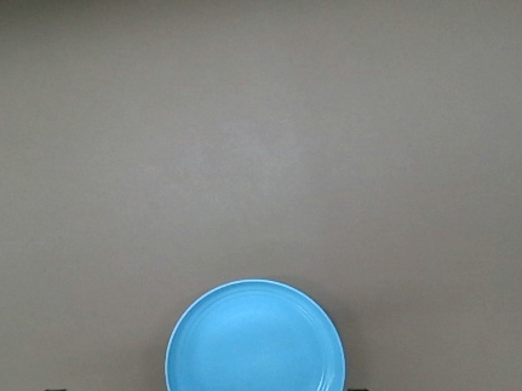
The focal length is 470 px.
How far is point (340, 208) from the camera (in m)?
0.537
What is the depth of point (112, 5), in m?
0.546
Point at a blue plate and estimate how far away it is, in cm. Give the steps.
Location: (254, 361)
Endpoints: (166, 369), (344, 369)
Apparent size = 344 - 166 = 178 px
Actual size: about 19.7 cm
Distance = focal length * actual size / apparent size = 470 * 19.7 / 178 = 52.0 cm
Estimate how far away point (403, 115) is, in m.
0.535
